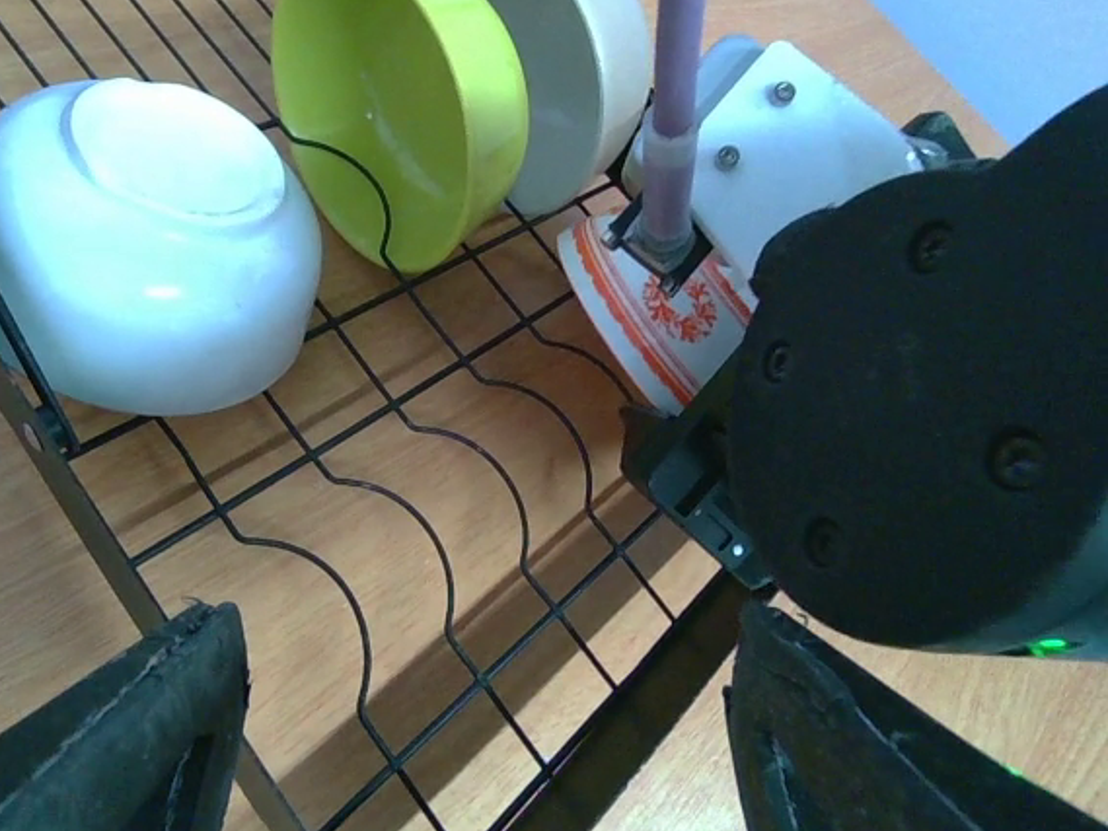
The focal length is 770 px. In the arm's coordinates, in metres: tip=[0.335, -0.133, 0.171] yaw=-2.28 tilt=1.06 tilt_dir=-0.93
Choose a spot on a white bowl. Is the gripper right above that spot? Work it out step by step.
White bowl: pixel (145, 230)
Where the gripper would land: (282, 765)
Error right in the image ≈ -0.067 m
Error up in the image ≈ 0.113 m
Image right, in the arm's axes = (cos(yaw), sin(yaw)) = (cos(-2.28), sin(-2.28)) = (-0.651, -0.759)
Image up, in the arm's axes = (-sin(yaw), cos(yaw)) = (0.759, -0.651)
Move = error right * image right + error up * image up = -0.067 * (-0.651, -0.759) + 0.113 * (0.759, -0.651) = (0.129, -0.023) m
Target = tip + move = (0.335, -0.133) + (0.129, -0.023) = (0.464, -0.156) m
Distance to move = sqrt(0.129^2 + (-0.023)^2) = 0.131 m
Lined up (within 0.02 m)? 0.131 >= 0.02, so no
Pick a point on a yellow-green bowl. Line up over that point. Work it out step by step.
Yellow-green bowl: pixel (396, 63)
Where the gripper would land: (282, 765)
Error right in the image ≈ -0.005 m, ignoring height (the point only appears right of the landing spot because of the viewpoint)
Error up in the image ≈ 0.241 m
Image right, in the arm's axes = (cos(yaw), sin(yaw)) = (cos(-2.28), sin(-2.28)) = (-0.651, -0.759)
Image up, in the arm's axes = (-sin(yaw), cos(yaw)) = (0.759, -0.651)
Move = error right * image right + error up * image up = -0.005 * (-0.651, -0.759) + 0.241 * (0.759, -0.651) = (0.186, -0.153) m
Target = tip + move = (0.335, -0.133) + (0.186, -0.153) = (0.521, -0.286) m
Distance to move = sqrt(0.186^2 + (-0.153)^2) = 0.241 m
Lined up before moving (within 0.02 m)? 0.241 >= 0.02, so no
